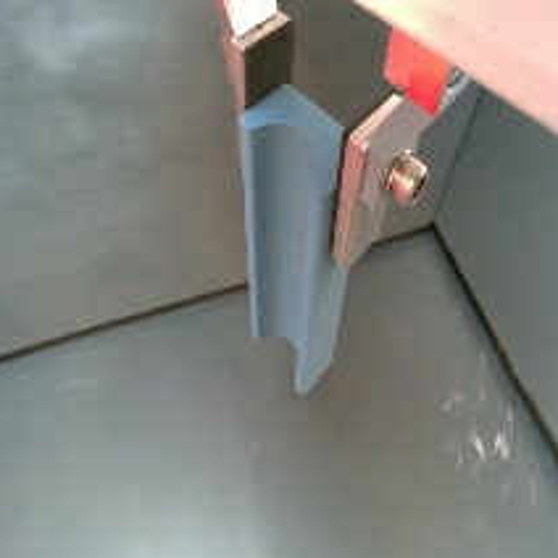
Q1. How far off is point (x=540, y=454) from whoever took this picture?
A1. approx. 25.7cm

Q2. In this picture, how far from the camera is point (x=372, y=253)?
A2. approx. 33.1cm

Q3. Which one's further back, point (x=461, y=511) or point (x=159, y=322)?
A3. point (x=159, y=322)

